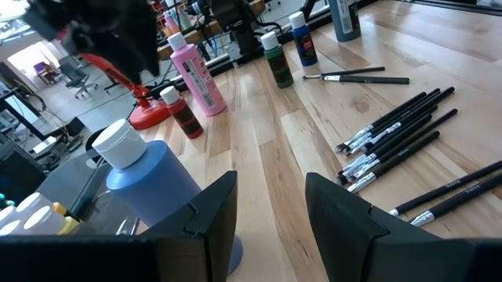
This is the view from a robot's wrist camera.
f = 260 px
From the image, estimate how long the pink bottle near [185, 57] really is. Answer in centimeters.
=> Estimated 16.2 centimetres.
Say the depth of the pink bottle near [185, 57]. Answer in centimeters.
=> About 44.9 centimetres.
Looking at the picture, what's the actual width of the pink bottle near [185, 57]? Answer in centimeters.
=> roughly 4.9 centimetres
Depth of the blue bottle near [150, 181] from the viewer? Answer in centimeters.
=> 16.6 centimetres, roughly.
